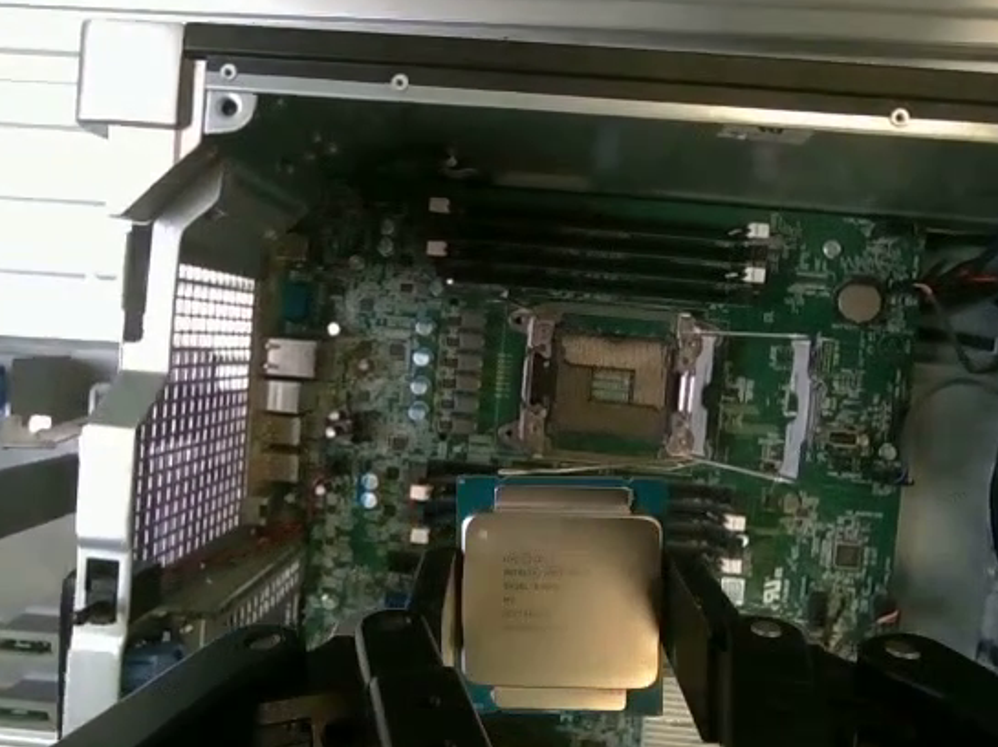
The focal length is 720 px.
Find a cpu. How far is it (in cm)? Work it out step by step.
Position in the image: (561, 606)
Edge pixels: (550, 709), (555, 476)
Size in the image = √((555 - 550)² + (709 - 476)²) = 233 px
Physical size ≈ 4.5 cm
Depth = focal length · physical size / size in the image = 720 · 4.5 / 233 = 13.9 cm
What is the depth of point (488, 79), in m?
0.203
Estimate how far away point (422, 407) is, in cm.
35.1
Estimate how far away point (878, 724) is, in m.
0.092
